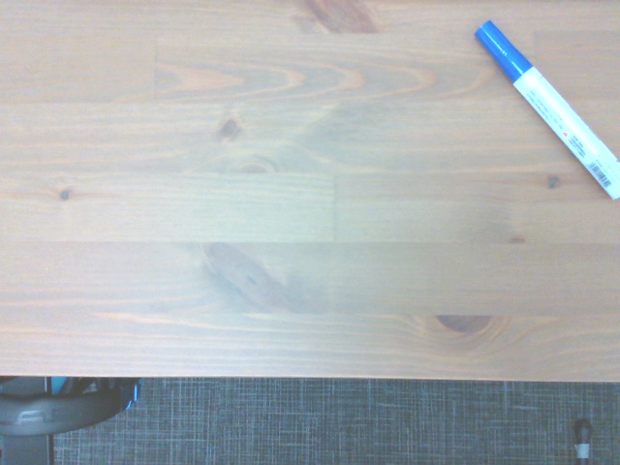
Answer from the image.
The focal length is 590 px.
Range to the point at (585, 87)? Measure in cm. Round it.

about 37 centimetres

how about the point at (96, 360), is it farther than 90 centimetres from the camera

no

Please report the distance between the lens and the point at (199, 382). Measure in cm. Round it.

about 108 centimetres

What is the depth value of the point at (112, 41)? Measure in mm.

about 385 millimetres

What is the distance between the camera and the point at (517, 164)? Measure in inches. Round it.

about 15 inches

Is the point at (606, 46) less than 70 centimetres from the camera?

yes

